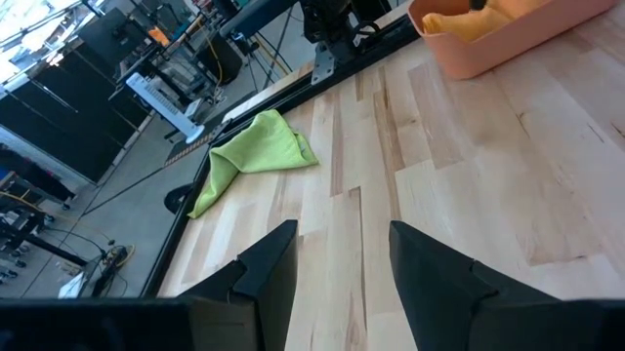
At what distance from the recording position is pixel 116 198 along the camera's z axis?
3.957m

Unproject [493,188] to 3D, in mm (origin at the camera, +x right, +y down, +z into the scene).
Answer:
(156, 9, 275)

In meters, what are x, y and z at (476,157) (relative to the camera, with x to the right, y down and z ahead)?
(0.157, -0.021, 0.307)

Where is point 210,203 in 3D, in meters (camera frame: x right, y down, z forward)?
(-0.189, 0.045, 0.568)

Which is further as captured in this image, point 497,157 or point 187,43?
point 187,43

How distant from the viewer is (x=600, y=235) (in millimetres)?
210

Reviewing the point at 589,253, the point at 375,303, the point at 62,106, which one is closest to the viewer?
the point at 589,253

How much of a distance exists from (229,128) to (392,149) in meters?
0.470

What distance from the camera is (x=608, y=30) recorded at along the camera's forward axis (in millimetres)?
309

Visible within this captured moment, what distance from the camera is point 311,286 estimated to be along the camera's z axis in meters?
0.324

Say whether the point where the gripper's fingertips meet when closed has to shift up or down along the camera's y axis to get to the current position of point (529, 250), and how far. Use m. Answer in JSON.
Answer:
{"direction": "down", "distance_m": 0.033}

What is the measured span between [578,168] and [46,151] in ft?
17.406

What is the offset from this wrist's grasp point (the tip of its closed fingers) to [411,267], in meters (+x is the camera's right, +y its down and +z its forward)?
(0.016, 0.005, -0.025)

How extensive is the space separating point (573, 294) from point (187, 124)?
12.553ft

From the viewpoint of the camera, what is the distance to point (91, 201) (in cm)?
452.1

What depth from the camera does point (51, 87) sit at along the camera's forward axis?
4.133 metres

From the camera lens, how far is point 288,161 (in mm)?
491

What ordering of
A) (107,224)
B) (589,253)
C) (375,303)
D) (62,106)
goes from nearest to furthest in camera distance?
(589,253) → (375,303) → (107,224) → (62,106)

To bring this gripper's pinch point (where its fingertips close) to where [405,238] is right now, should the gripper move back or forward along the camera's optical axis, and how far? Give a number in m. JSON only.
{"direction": "back", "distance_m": 0.020}

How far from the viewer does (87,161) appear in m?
4.393

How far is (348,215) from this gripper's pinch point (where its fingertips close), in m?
0.251

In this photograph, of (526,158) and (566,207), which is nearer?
(566,207)

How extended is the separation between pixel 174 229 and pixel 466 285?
0.577m

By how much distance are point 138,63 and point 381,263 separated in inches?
154.04

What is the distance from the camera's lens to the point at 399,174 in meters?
0.353

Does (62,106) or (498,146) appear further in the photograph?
(62,106)

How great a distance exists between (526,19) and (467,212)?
0.711 ft
